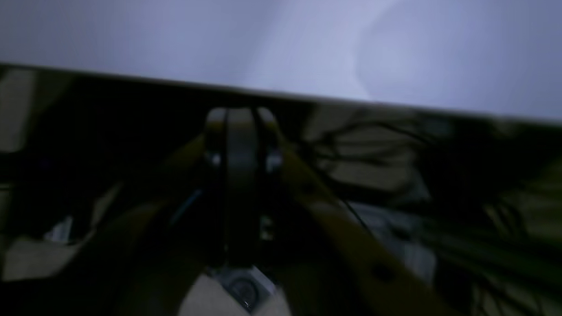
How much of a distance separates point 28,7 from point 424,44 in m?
0.20

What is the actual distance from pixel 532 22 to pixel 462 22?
0.091 ft

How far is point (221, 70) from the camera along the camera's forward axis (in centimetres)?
17.0

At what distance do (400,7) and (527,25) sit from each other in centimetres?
5.2

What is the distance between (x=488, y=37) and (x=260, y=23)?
0.321 feet

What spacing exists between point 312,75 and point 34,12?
0.487ft

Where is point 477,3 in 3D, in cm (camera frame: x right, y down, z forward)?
(8.4, -6.7, 16.9)

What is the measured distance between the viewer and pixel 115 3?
0.18 metres

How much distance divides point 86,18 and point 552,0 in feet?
0.70

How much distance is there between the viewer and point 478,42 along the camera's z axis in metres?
0.17

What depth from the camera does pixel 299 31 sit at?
169mm

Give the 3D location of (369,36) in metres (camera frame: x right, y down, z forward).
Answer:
(0.038, -0.054, 0.169)

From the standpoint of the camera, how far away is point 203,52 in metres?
0.17

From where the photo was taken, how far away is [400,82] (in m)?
0.17

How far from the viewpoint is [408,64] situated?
0.17m

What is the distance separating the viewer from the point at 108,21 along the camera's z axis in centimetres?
17.6

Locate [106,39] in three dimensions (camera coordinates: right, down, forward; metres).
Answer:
(-0.088, -0.060, 0.176)

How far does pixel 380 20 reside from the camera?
0.17 meters
